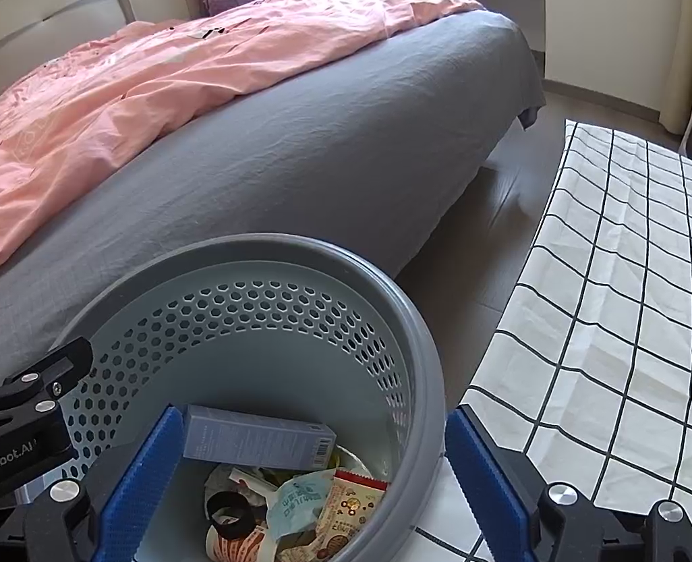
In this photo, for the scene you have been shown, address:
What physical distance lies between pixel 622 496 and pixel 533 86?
1.099 meters

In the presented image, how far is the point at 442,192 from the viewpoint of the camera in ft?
2.199

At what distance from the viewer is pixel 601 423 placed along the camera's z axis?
181mm

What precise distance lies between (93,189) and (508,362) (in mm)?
402

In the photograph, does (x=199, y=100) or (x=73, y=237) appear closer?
(x=73, y=237)

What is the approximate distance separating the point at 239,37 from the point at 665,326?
647 millimetres

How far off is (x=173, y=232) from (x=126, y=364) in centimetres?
11.8

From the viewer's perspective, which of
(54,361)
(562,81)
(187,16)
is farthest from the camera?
(187,16)

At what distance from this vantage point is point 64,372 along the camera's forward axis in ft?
0.430

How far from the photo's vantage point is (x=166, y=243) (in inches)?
12.73

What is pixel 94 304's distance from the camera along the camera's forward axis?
26.4 cm

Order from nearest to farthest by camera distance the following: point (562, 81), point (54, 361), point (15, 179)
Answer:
point (54, 361), point (15, 179), point (562, 81)

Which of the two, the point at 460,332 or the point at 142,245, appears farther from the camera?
the point at 460,332

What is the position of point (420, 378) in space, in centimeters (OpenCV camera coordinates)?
(3.6, 4.6, 19.3)

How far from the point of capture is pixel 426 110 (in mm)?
561

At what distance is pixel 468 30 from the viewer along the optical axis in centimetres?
72.2

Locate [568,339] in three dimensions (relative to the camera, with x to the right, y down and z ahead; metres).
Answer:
(0.133, 0.033, 0.220)

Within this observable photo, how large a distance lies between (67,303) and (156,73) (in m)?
0.389

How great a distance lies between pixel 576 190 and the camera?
0.998ft

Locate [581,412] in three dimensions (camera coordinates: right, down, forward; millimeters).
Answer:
(127, 68, 187)

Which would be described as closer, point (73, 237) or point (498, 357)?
point (498, 357)

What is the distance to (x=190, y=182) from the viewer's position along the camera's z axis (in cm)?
35.8

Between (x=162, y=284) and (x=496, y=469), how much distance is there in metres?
0.279
